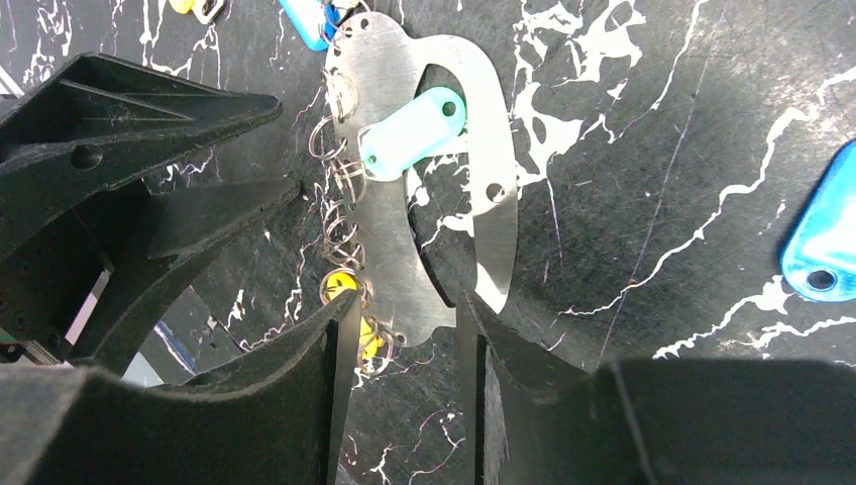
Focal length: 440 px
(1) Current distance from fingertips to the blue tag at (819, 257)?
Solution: 12.3 cm
